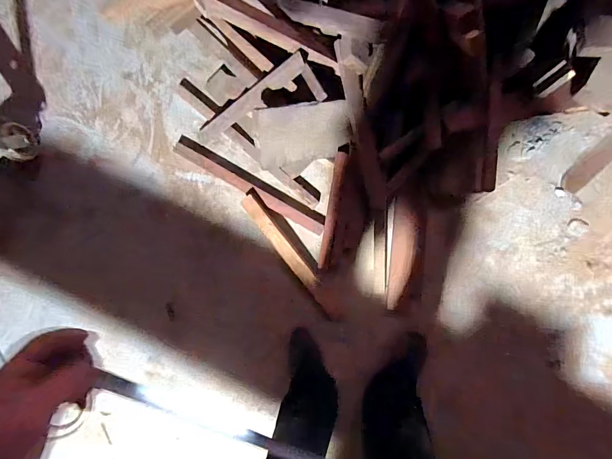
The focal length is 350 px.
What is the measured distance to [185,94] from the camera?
113.7 cm

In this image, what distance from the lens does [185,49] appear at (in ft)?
3.61

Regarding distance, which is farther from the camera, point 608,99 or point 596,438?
point 596,438

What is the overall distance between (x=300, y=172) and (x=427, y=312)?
0.56 meters

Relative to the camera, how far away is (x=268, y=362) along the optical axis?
118.1 centimetres

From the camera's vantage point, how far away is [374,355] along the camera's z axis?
0.99 m

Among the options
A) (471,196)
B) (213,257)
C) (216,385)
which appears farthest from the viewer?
(213,257)

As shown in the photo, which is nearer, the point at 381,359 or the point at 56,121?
the point at 381,359

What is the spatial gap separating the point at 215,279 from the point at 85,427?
642 mm

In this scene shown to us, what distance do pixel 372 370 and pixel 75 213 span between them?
123.4 cm

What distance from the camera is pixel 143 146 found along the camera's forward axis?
1.19m

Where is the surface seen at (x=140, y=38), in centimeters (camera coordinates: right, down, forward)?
(-54.5, -62.8, 115.0)

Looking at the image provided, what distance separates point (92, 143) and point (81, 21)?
16.96 inches

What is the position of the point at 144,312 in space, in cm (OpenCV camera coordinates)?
(-57.6, 29.5, 124.5)

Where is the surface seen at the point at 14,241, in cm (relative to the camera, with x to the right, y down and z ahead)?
(-102.7, 4.1, 123.3)

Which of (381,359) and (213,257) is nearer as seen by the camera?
(381,359)

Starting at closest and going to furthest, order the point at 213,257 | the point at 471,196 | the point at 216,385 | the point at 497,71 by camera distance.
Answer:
the point at 497,71
the point at 471,196
the point at 216,385
the point at 213,257

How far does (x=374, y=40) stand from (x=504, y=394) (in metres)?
1.15

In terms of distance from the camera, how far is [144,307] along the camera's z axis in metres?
1.25

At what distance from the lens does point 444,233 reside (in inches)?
40.45

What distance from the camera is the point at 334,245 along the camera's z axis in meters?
1.07

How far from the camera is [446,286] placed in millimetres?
1033

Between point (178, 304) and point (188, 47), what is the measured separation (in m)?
0.86
